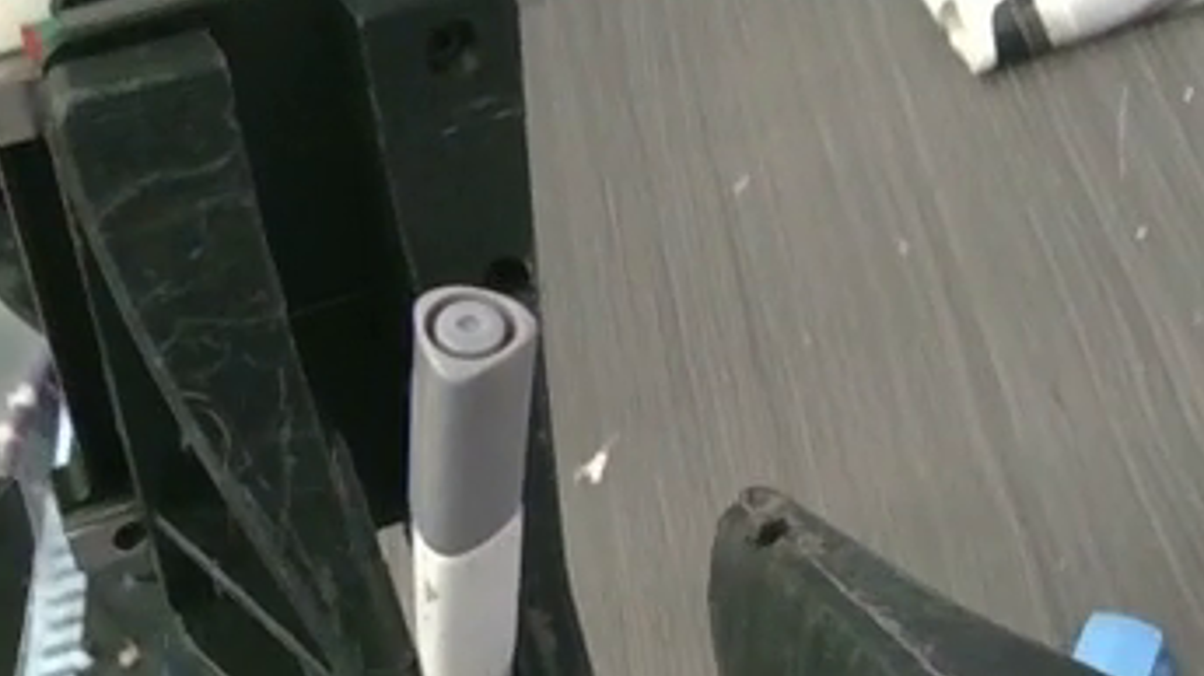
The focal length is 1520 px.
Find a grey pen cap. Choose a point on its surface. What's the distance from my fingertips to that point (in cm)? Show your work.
Where the fingertips would meet: at (357, 515), depth ~ 14.9 cm
Grey pen cap: at (474, 327), depth ~ 14.9 cm
Ahead = object depth - fingertip depth = 14.9 - 14.9 = 0.0 cm
Right of the fingertips ~ 1.1 cm
Down from the fingertips ~ -1.8 cm
Total distance = sqrt(ahead**2 + right**2 + down**2) = sqrt(0.0**2 + 1.1**2 + (-1.8)**2) = 2.1 cm
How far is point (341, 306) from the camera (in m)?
0.217
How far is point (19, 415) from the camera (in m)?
0.671
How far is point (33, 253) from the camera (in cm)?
21.1
